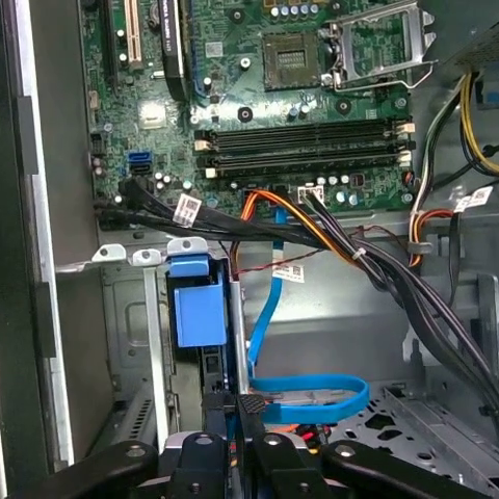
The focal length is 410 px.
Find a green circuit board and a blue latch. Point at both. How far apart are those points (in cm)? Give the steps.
Green circuit board: pixel (235, 38), depth ~ 31.4 cm
Blue latch: pixel (199, 304), depth ~ 18.0 cm
Difference across the image ~ 18.9 cm
Depth difference = 31.4 - 18.0 = 13.4 cm
Total distance = sqrt(difference across the image**2 + depth difference**2) = sqrt(18.9**2 + 13.4**2) = 23.2 cm
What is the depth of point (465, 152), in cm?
29.2
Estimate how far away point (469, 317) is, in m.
0.32
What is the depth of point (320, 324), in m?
0.34
